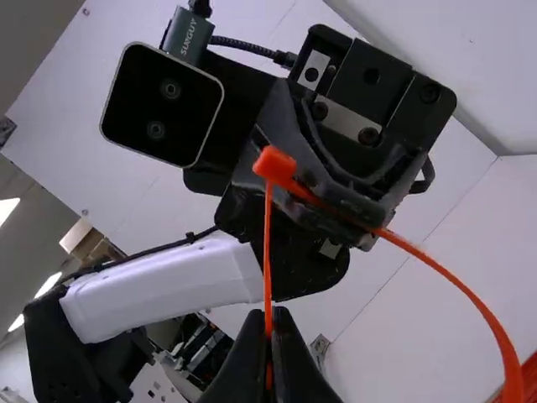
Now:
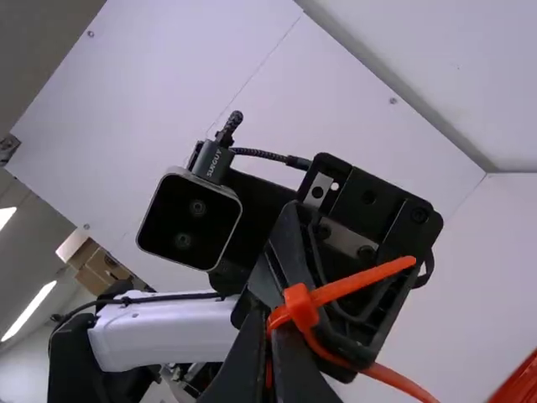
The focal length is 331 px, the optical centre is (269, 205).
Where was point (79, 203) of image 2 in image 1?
[77, 188]
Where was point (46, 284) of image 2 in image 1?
[51, 275]
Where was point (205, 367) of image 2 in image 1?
[208, 357]
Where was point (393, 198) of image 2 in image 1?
moved
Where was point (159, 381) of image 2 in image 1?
[152, 363]
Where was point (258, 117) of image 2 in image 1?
hidden
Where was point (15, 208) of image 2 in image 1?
[18, 199]
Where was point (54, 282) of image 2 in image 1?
[60, 273]
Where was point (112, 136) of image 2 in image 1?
hidden
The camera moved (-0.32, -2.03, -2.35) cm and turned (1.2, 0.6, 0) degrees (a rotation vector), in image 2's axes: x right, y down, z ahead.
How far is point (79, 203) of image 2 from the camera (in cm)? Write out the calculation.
Same point in image 1: (77, 188)
Lens distortion: small
Corrected for the turn = (77, 188) rotated by (-1.2, -0.6, 0) degrees = (73, 195)
Parallax in y = 195 − 203 = -8 px, too small to triangulate
Depth ≈ 82.5 cm
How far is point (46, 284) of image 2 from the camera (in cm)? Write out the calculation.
Same point in image 1: (51, 275)
Lens distortion: small
Corrected for the turn = (51, 275) rotated by (-1.2, -0.6, 0) degrees = (45, 283)
Parallax in x = 45 − 46 = -1 px, too small to triangulate
Depth ≈ 399.5 cm
